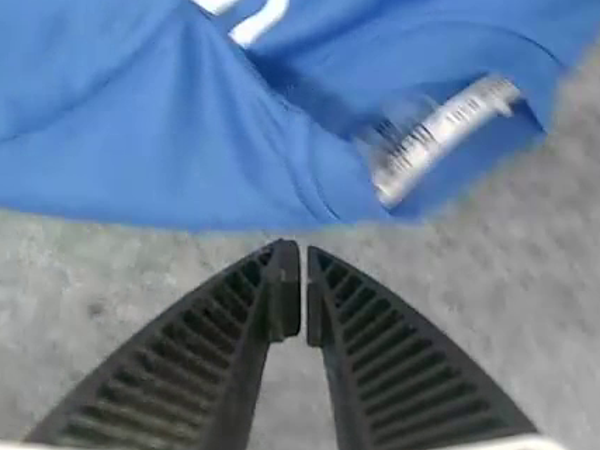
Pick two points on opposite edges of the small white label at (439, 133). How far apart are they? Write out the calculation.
Actual size ≈ 1.4 cm
Opposite edges: (427, 117), (451, 148)
Apparent size = √((451 − 427)² + (148 − 117)²) = 39 px
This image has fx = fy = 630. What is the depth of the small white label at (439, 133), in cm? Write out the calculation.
Distance = focal length × actual size ÷ apparent size = 630 × 1.4 ÷ 39 = 22.6 cm
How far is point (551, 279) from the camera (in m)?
0.246
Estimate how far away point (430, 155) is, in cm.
22.3
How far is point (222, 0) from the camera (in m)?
0.214
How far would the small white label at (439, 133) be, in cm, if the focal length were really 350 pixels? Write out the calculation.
Distance = focal length × actual size ÷ apparent size = 350 × 1.4 ÷ 39 = 12.6 cm
